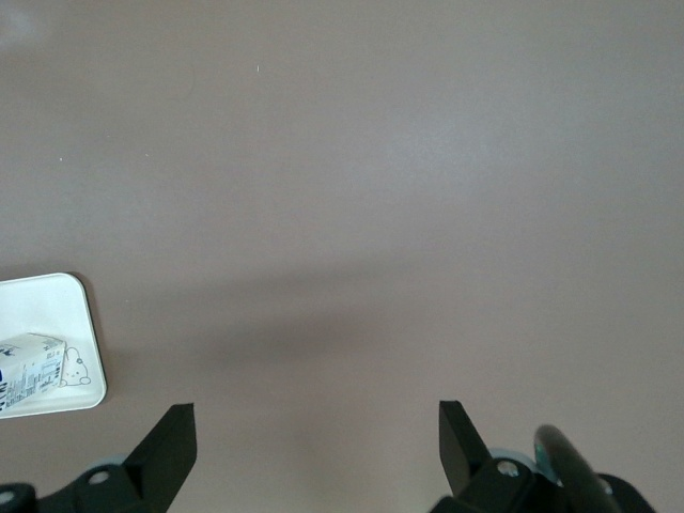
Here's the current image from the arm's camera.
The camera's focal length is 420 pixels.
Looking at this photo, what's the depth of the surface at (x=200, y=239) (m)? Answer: 0.608
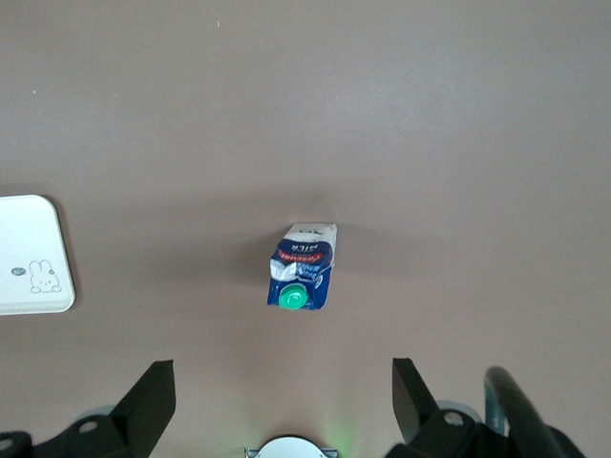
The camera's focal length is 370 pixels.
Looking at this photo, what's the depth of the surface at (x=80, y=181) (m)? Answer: 0.630
